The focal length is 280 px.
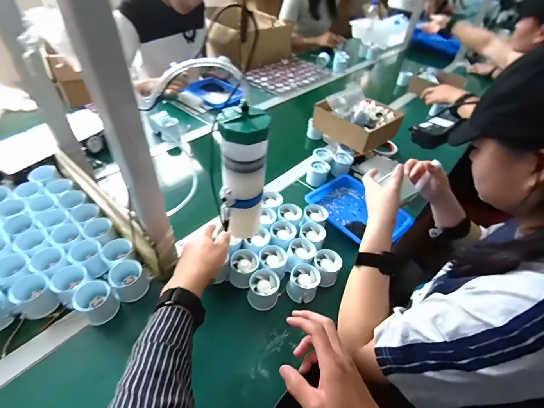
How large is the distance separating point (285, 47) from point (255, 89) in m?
0.477

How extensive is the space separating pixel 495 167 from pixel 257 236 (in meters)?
0.400

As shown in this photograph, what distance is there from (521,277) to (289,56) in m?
1.565

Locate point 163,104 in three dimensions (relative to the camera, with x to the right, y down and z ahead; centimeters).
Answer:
(-41.6, -38.5, 109.4)

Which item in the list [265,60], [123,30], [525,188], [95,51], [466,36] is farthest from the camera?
[466,36]

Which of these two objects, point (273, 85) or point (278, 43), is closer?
point (273, 85)

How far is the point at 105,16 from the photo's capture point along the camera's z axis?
0.889ft

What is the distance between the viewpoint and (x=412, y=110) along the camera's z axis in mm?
1321

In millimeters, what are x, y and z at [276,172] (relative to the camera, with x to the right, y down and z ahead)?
(20, -140, 1265)

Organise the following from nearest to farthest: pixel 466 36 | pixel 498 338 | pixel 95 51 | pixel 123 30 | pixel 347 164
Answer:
1. pixel 95 51
2. pixel 498 338
3. pixel 347 164
4. pixel 123 30
5. pixel 466 36

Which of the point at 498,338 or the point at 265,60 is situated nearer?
the point at 498,338

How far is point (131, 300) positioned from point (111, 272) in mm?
63

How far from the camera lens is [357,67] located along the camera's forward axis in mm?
1828

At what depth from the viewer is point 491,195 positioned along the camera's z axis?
421 mm

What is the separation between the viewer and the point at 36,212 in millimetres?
570

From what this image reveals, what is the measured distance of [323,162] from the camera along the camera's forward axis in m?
0.768

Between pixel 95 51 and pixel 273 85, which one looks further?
pixel 273 85

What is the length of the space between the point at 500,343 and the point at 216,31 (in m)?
1.560

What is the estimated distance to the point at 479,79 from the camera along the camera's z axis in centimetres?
168.7

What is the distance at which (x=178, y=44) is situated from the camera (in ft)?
4.352

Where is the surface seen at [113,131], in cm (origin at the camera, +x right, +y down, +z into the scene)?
(-19.2, -8.8, 34.3)

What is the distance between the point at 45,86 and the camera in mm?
570

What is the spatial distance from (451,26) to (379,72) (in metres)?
0.670
